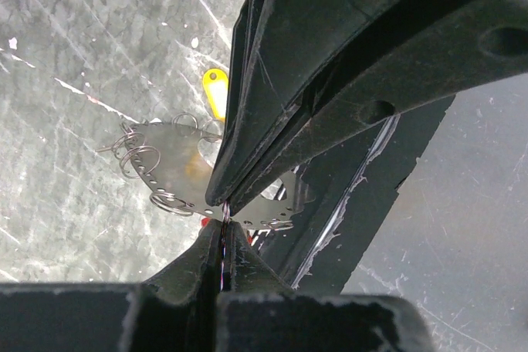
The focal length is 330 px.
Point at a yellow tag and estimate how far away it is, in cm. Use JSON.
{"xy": [214, 80], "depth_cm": 29.3}
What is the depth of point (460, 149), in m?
0.36
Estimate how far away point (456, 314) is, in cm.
40.3
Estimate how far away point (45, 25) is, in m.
0.26
